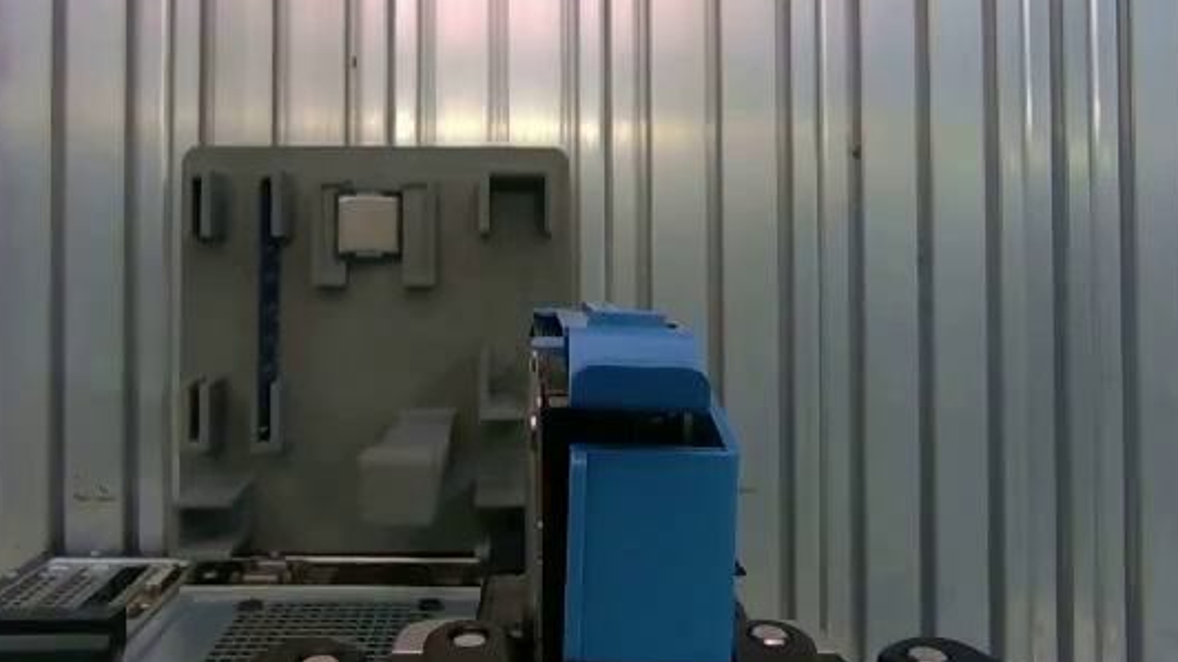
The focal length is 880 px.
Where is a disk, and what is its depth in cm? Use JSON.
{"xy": [645, 525], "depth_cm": 10.6}
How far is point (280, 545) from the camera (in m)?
0.467
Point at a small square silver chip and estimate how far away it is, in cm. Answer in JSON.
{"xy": [368, 224], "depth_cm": 46.5}
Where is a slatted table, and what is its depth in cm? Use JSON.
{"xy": [951, 142], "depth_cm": 49.8}
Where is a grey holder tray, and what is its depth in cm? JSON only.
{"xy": [408, 366], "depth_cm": 47.2}
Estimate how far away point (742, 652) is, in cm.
11.0
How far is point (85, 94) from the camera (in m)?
0.478
